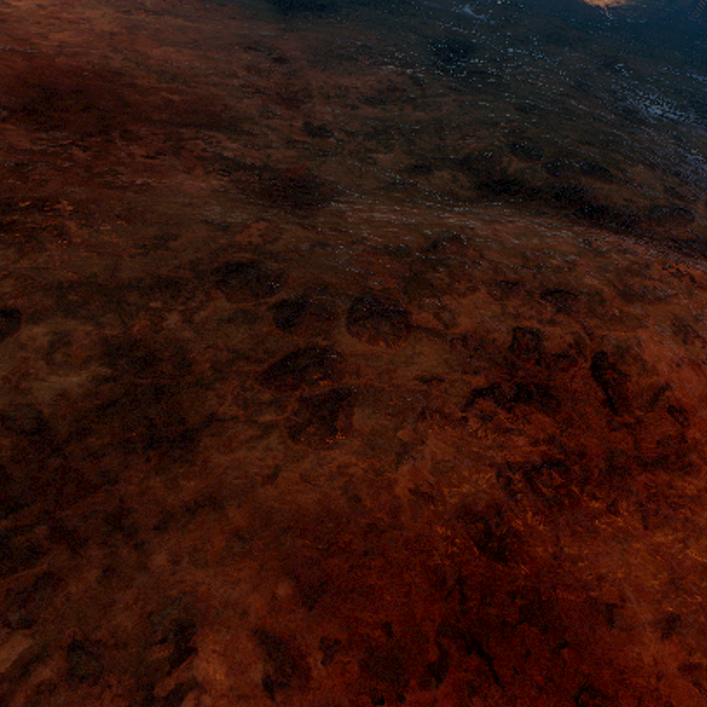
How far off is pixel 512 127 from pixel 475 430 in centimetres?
263

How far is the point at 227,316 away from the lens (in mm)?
1640

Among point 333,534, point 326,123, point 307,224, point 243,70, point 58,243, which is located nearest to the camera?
point 333,534

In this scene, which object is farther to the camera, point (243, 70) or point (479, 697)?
point (243, 70)

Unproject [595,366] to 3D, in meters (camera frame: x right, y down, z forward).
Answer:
(0.77, 0.05, 1.71)

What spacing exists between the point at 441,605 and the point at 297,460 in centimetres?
46

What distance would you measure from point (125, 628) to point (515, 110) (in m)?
3.82

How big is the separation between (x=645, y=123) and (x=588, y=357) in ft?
12.3

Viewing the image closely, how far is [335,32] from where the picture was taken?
15.9 feet

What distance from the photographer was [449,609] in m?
1.13

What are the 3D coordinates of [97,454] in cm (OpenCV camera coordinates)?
(-57, 23, 127)

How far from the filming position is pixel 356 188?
2.74m

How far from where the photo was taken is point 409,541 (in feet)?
3.99

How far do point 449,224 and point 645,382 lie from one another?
3.33ft

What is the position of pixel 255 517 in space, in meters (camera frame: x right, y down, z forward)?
(-0.21, 0.36, 1.21)

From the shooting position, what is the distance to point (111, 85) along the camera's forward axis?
318 cm

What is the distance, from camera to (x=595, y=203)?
3.02 m

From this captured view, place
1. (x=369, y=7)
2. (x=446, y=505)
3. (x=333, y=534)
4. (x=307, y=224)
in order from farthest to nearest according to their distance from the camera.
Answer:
(x=369, y=7) > (x=307, y=224) > (x=446, y=505) > (x=333, y=534)

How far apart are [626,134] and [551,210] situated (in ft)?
4.88

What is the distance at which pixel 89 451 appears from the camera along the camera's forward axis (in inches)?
50.5

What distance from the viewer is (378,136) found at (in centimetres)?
329

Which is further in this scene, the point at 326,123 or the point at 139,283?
the point at 326,123

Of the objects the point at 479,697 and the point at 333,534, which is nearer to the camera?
the point at 479,697
